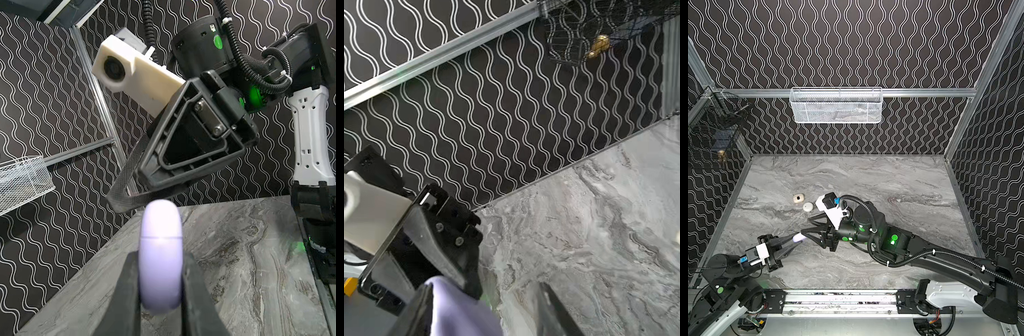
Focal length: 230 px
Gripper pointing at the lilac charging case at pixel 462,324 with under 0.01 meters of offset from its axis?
no
